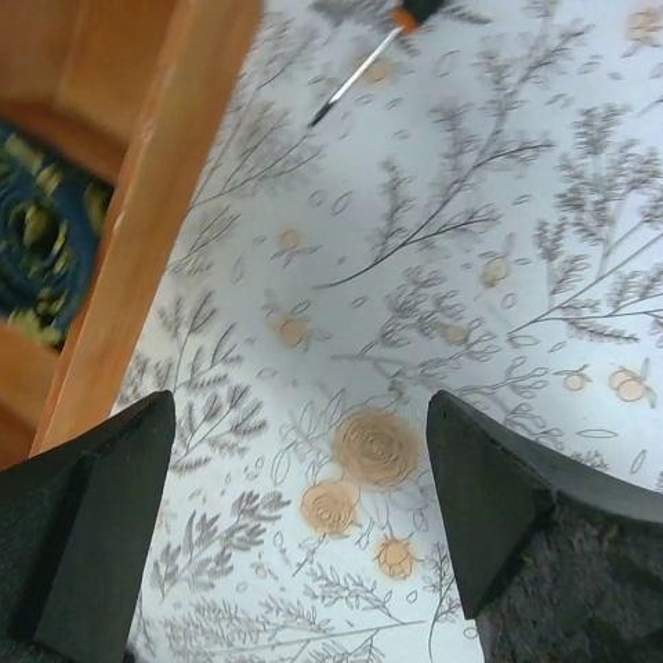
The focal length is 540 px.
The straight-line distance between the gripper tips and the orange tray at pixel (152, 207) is 127 mm.
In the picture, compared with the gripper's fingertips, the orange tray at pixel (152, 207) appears higher.
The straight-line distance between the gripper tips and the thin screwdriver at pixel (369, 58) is 151 mm.
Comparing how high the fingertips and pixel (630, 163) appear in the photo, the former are lower.
